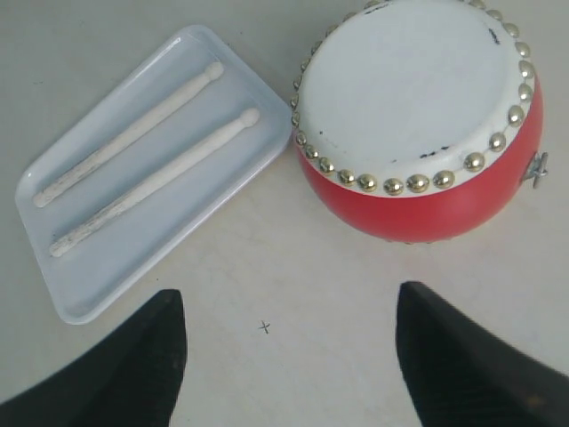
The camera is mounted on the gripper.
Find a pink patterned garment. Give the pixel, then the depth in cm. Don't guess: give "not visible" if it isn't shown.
not visible
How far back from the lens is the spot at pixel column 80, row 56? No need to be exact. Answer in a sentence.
That's 50 cm.
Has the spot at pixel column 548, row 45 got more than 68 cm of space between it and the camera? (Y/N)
N
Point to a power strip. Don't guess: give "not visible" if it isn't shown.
not visible
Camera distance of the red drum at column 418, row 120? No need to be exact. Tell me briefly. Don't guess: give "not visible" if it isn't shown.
21 cm from the camera.
